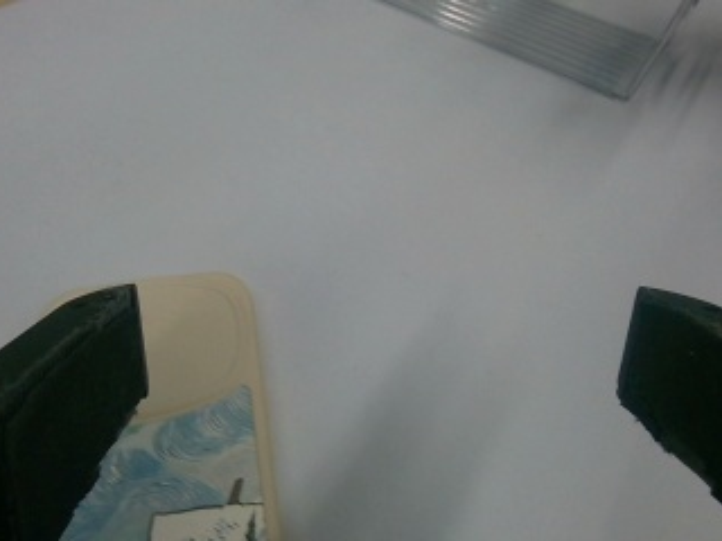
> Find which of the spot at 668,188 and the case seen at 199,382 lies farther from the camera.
the spot at 668,188
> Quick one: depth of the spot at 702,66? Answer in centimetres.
36 centimetres
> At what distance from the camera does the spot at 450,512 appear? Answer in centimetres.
17 centimetres
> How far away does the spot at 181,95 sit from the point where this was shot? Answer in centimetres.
28 centimetres
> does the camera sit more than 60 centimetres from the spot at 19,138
no
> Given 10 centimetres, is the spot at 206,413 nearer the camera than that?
no
